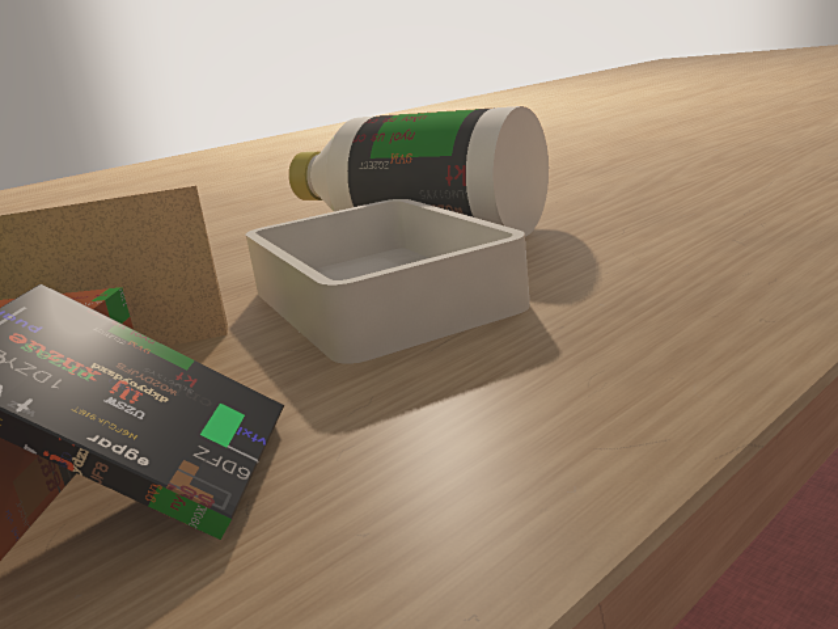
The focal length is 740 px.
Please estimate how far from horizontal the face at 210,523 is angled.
90°
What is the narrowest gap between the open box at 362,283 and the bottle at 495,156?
0.3 inches
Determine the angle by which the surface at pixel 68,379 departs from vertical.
54°
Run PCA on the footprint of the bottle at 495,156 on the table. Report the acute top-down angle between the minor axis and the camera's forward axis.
32°
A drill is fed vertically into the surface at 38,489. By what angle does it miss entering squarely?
90°
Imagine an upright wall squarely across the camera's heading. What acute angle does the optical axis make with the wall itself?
70°
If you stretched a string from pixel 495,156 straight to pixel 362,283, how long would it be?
5.3 inches
